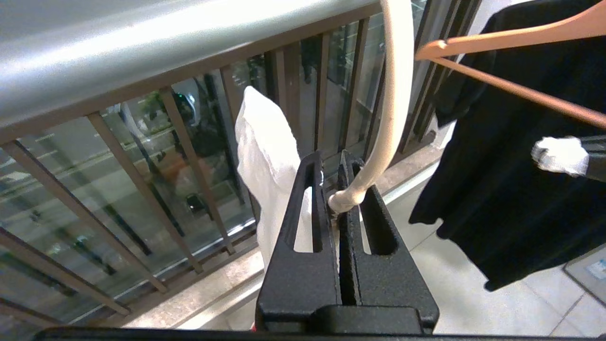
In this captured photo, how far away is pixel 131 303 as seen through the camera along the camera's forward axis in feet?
3.329

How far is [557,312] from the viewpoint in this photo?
1.208 m

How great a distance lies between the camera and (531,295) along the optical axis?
125.5cm

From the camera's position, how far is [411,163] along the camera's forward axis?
1315 millimetres

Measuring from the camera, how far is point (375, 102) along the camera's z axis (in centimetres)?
108.9

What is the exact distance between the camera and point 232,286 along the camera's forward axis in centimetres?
108.9
